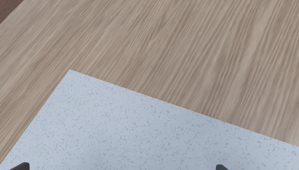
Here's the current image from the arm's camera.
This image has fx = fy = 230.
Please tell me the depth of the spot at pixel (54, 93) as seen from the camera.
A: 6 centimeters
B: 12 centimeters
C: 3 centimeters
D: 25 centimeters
D: 25 centimeters
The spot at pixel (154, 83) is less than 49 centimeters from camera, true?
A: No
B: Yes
B: Yes
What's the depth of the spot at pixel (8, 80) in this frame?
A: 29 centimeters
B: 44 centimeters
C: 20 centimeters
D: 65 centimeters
A: 29 centimeters
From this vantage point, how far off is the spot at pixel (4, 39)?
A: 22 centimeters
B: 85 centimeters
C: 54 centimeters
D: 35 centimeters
D: 35 centimeters
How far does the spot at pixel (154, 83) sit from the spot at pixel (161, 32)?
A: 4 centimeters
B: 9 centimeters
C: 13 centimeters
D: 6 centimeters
D: 6 centimeters
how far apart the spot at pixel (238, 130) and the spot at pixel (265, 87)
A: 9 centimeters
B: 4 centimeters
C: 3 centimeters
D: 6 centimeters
B: 4 centimeters
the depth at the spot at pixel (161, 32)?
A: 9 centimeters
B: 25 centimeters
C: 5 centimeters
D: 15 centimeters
B: 25 centimeters
